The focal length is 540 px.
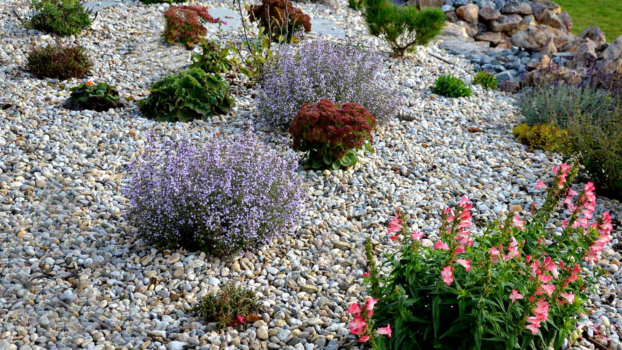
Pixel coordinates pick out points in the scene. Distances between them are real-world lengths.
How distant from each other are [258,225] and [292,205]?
1.21 feet

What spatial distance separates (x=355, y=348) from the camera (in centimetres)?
313

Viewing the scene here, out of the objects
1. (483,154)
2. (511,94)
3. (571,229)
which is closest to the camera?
(571,229)

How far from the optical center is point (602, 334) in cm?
342

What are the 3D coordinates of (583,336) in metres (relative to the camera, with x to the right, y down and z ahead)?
(1.70, 1.01, 3.38)

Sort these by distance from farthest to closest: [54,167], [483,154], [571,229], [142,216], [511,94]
[511,94] → [483,154] → [54,167] → [142,216] → [571,229]

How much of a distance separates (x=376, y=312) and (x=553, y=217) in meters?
2.67

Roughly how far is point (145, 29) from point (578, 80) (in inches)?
249

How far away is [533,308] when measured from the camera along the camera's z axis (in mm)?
2439

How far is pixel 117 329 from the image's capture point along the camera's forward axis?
126 inches

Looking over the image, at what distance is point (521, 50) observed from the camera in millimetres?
9328

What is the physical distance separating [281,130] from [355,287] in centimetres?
253

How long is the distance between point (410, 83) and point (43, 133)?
15.7 feet

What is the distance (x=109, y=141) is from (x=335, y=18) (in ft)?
20.8

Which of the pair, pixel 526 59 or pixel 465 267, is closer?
pixel 465 267

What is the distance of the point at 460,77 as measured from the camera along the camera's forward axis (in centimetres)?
818

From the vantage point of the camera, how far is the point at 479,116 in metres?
6.94

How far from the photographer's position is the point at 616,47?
26.9 feet

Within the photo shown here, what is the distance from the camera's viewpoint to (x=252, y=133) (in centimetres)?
493

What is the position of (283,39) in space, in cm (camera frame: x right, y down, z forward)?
(-39, -188, 748)

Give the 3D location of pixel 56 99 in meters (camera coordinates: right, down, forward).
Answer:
(-2.83, -0.84, 6.02)

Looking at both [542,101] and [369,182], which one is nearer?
[369,182]

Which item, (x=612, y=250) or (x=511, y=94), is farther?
(x=511, y=94)
